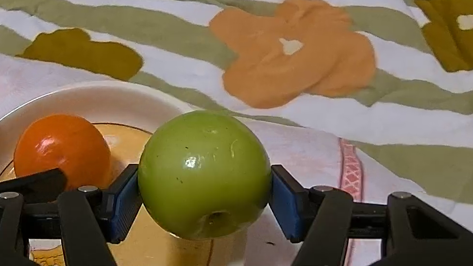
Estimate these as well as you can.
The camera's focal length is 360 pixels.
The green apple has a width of 4.7 cm.
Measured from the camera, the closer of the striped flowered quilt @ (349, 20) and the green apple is the green apple.
